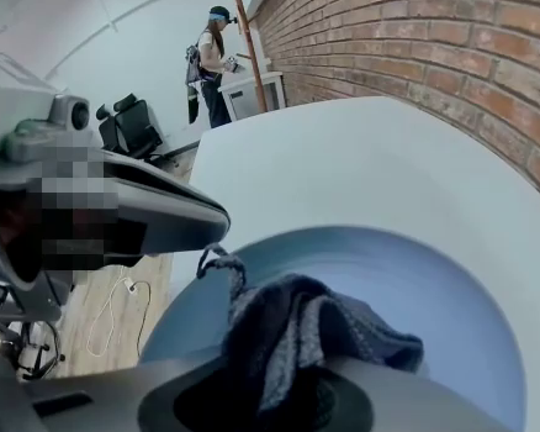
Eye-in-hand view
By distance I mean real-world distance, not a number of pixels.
Measure the straight-line distance from point (x=179, y=199) to point (x=381, y=190). Answer in a sentence.
Answer:
Point (x=179, y=199) and point (x=381, y=190) sit about 233 mm from each other.
Point (x=338, y=204) from point (x=428, y=219), distance? Answer in a sentence.
Answer:
Measured point to point, point (x=338, y=204) and point (x=428, y=219) are 107 mm apart.
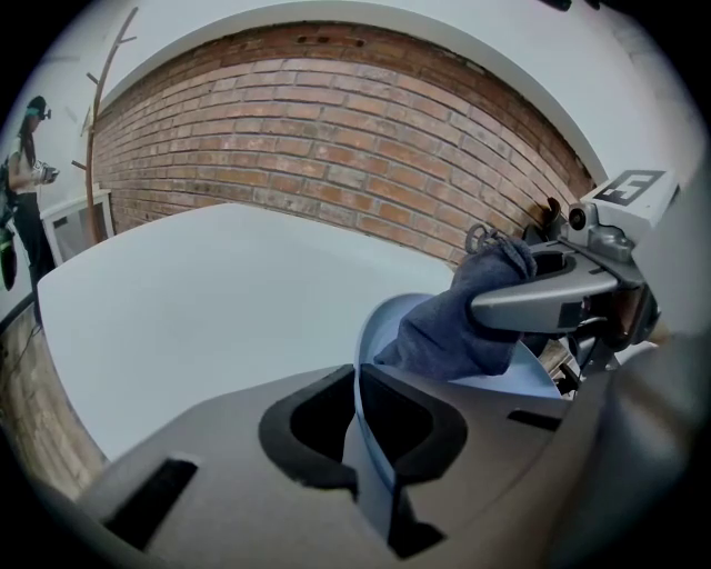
Measure the straight-line distance from point (x=504, y=245) to the cloth @ (x=468, y=323). Answer in a sentence.
Answer:
Point (x=504, y=245) and the cloth @ (x=468, y=323) sit about 65 mm from each other.
Point (x=384, y=135) from the brick wall @ (x=332, y=133), distance? Answer in a sentence.
Answer:
Measured point to point, point (x=384, y=135) and the brick wall @ (x=332, y=133) are 155 mm apart.
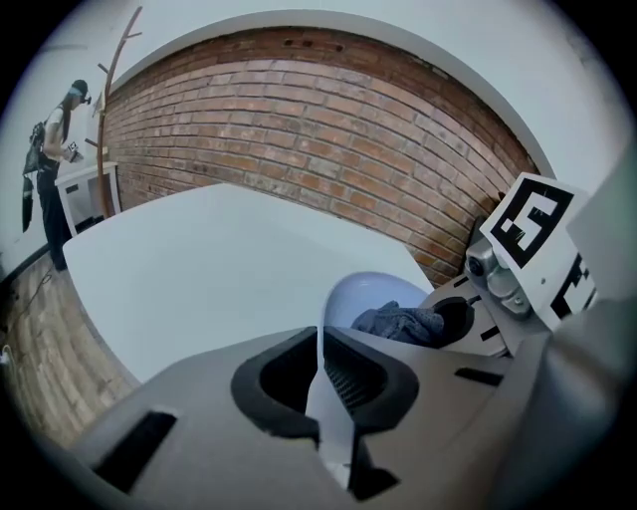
Measure the straight-line distance from the brick wall @ (x=329, y=129) to point (x=211, y=227). Answer in a sentence.
Answer:
The brick wall @ (x=329, y=129) and point (x=211, y=227) sit about 486 mm from each other.
Point (x=285, y=201) from point (x=406, y=222), distance? Answer in a sentence.
Answer:
Measured point to point, point (x=285, y=201) and point (x=406, y=222) are 491 mm apart.
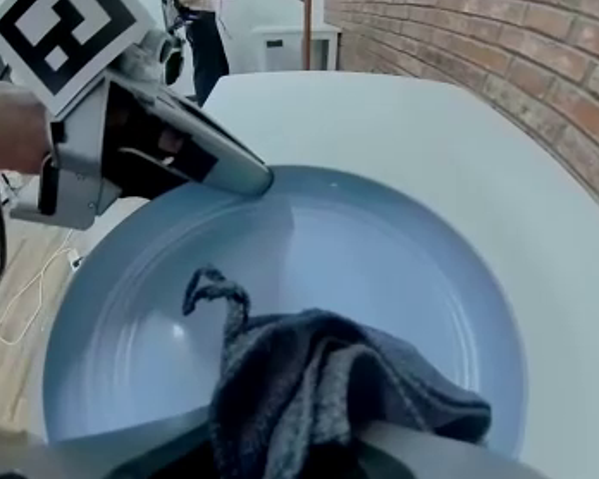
Measure the straight-line distance from point (x=183, y=245) to point (x=193, y=235). Answer in a sentence.
Answer:
Point (x=183, y=245) and point (x=193, y=235) sit about 11 mm from each other.
Point (x=193, y=193) from point (x=315, y=335), distance? Answer in a sentence.
Answer:
Measured point to point, point (x=193, y=193) and point (x=315, y=335) are 140 mm apart.
